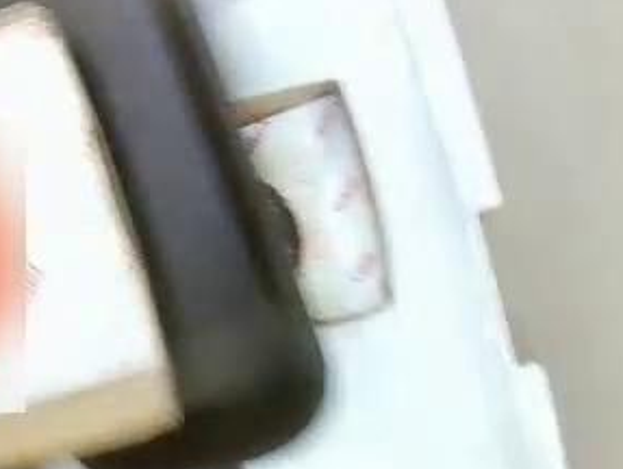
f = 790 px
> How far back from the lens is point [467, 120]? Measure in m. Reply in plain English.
In this image, the depth of point [467, 120] is roughly 0.417 meters.
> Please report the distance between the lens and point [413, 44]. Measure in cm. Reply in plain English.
From the lens, point [413, 44] is about 42.3 centimeters away.
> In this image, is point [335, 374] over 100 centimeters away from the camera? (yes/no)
no
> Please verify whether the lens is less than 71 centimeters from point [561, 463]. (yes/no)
yes
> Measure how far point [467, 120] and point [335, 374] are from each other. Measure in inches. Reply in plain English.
As the crow flies, point [467, 120] to point [335, 374] is 6.7 inches.
